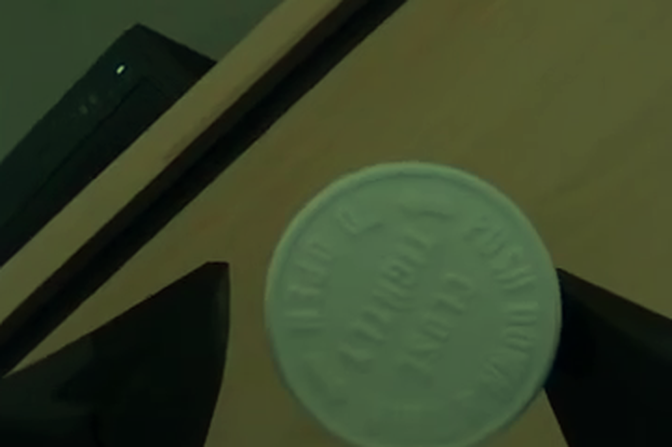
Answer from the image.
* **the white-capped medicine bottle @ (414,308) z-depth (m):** 0.080
